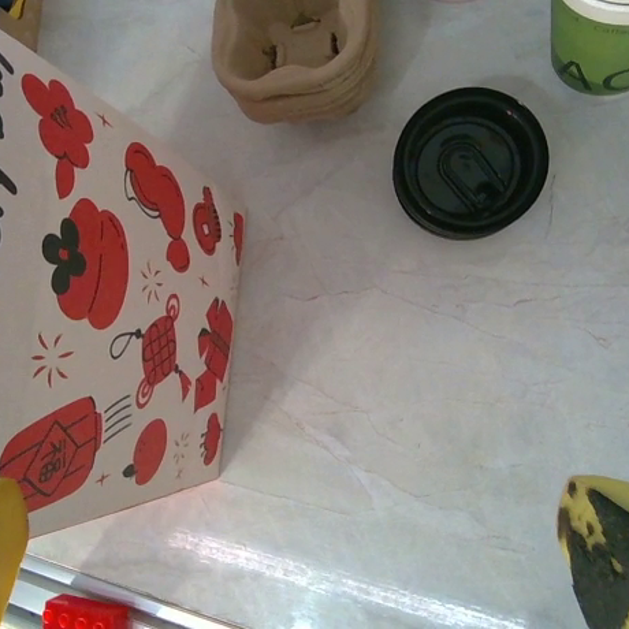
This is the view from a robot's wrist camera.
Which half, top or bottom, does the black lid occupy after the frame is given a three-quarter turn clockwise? top
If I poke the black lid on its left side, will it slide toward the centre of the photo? no
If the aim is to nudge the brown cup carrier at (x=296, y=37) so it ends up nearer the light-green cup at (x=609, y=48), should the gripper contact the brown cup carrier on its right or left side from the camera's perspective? left
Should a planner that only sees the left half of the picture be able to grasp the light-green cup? no
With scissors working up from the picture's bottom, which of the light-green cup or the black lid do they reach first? the black lid
